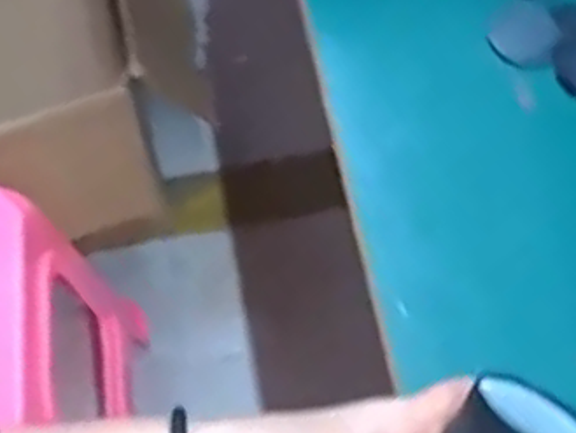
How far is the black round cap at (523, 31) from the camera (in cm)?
73.6
